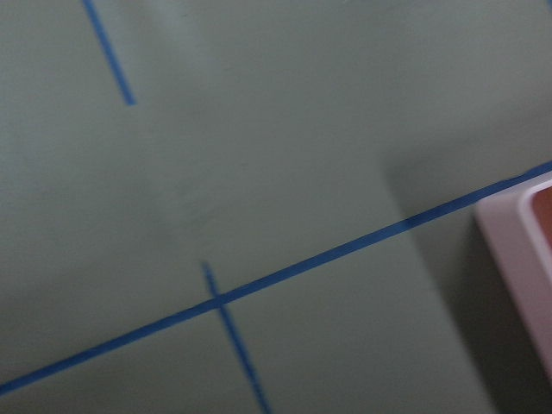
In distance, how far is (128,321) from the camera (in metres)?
0.387

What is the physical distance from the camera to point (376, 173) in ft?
1.223

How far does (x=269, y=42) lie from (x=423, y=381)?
346 mm

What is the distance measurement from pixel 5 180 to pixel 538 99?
1.687 feet

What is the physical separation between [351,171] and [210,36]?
0.613 ft

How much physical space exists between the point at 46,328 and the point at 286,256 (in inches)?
9.73

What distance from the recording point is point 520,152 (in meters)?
0.365

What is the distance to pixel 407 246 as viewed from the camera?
0.369 m

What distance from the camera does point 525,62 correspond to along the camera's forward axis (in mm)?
366

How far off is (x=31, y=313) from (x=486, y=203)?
17.38 inches

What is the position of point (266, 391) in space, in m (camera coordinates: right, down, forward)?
(-0.010, 0.171, 0.378)

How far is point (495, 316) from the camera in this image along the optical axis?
1.187 ft

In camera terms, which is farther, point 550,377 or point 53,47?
point 53,47

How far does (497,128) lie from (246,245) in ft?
0.837

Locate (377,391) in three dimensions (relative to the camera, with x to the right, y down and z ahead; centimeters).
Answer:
(9.3, 16.8, 37.0)

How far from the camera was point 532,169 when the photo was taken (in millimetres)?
364

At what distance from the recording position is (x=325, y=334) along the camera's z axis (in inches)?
14.74

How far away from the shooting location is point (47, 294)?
1.290ft

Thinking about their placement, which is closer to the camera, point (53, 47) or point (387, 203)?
point (387, 203)

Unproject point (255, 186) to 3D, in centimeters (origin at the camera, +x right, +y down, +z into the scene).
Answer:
(-2.0, -2.1, 38.0)
